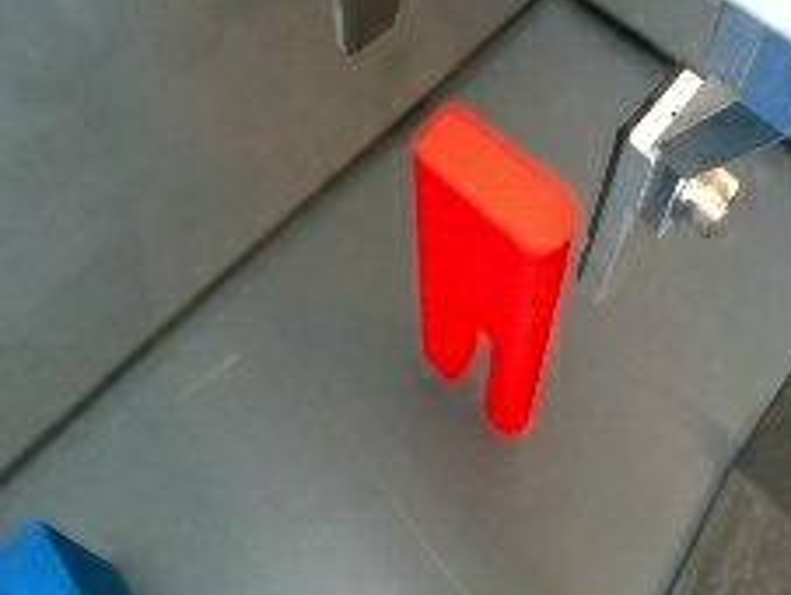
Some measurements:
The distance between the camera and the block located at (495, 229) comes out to 16 cm.
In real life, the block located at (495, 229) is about 10 cm long.
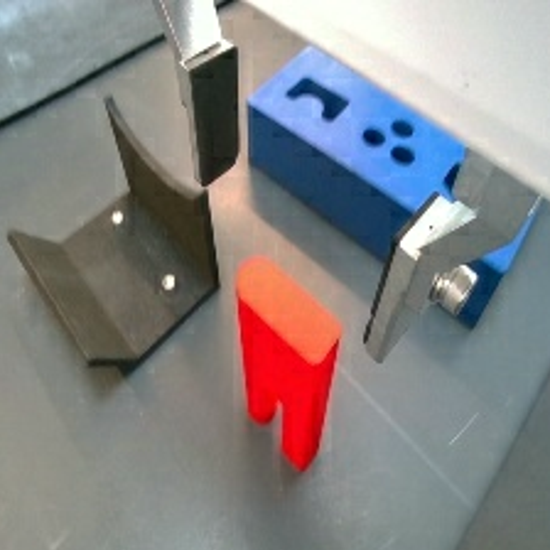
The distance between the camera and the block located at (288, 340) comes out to 17 cm.
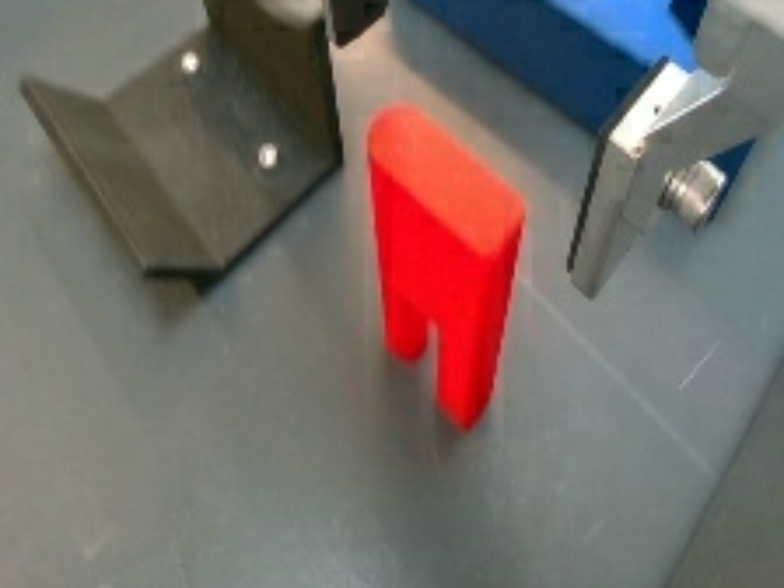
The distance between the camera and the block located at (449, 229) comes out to 16 cm.
